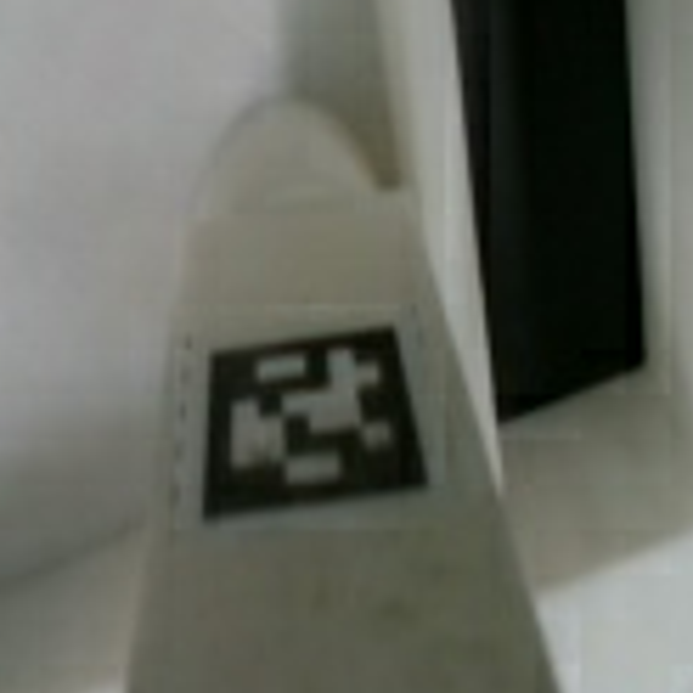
[INFO] the spot at pixel (284, 639) depth (from camera): 67 mm
[INFO] the spot at pixel (250, 419) depth (from camera): 86 mm
[INFO] the spot at pixel (138, 2) depth (from camera): 132 mm
[INFO] the spot at pixel (211, 64) depth (from camera): 136 mm
[INFO] the spot at pixel (183, 363) depth (from camera): 93 mm
[INFO] the spot at pixel (408, 149) depth (from camera): 132 mm
